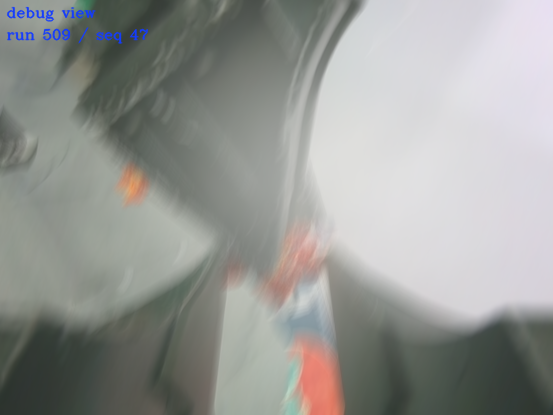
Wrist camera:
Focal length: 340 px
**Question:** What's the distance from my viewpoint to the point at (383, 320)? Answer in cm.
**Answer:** 7.3 cm

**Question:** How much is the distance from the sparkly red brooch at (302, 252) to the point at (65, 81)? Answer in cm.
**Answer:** 48.5 cm

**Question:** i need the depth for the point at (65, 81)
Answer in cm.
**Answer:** 46.3 cm

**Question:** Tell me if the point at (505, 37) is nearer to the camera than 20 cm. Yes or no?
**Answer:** no

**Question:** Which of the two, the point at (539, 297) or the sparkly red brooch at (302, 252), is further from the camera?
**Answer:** the point at (539, 297)

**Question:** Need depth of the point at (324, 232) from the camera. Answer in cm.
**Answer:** 73.3 cm

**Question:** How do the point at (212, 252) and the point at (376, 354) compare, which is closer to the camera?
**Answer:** the point at (376, 354)

